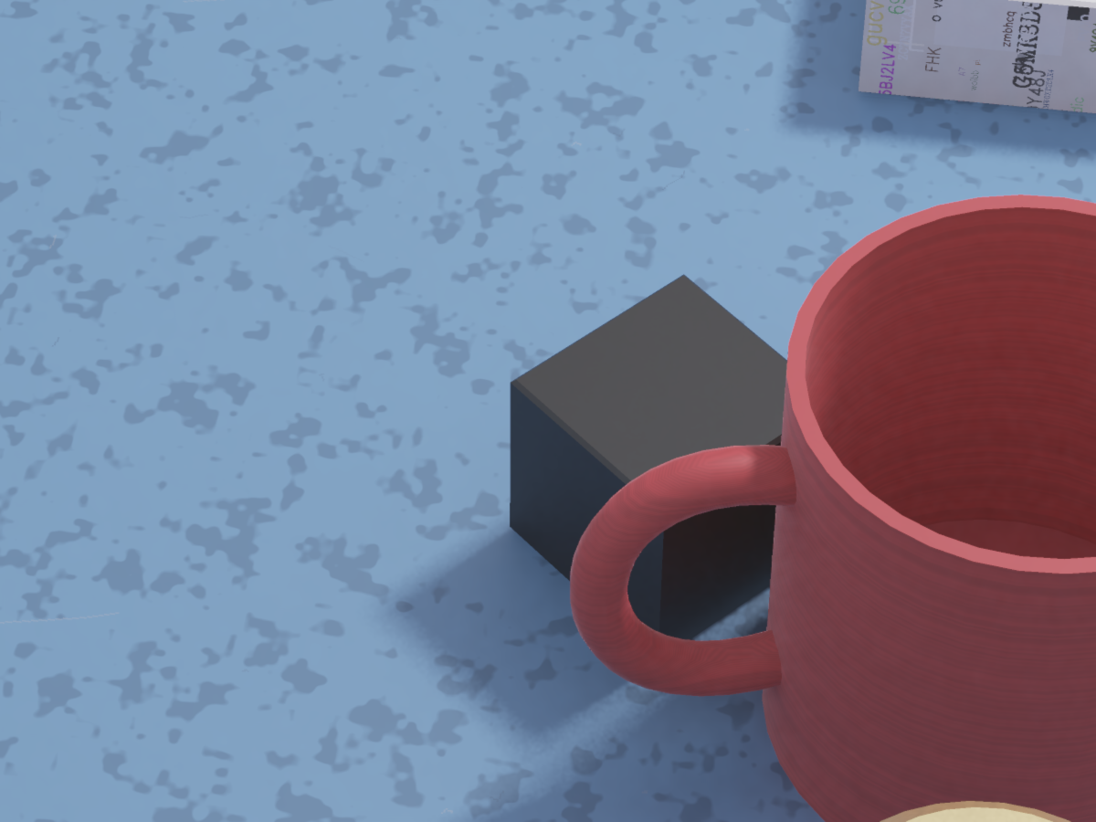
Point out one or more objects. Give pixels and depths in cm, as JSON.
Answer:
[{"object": "cube", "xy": [642, 421], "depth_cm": 72.4}]

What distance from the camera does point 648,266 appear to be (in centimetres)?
80.7

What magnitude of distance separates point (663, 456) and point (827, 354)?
39mm

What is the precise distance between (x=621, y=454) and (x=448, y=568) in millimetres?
53

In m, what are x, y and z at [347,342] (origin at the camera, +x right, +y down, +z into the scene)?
(-0.039, -0.013, 0.793)

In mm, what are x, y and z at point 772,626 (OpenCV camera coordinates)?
(39, 38, 713)

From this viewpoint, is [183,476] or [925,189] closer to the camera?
[183,476]

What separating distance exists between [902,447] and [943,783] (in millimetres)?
75

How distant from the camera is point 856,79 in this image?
84.4cm

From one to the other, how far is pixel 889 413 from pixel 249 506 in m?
0.12

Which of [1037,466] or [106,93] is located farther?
[106,93]

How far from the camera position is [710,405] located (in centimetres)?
72.6

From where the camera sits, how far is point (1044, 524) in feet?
2.48

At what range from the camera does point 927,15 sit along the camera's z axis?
0.82 metres

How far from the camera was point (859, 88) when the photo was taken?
0.84 m

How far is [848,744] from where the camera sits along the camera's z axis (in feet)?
2.29

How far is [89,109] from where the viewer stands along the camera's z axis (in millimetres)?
836

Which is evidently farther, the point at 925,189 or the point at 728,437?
the point at 925,189
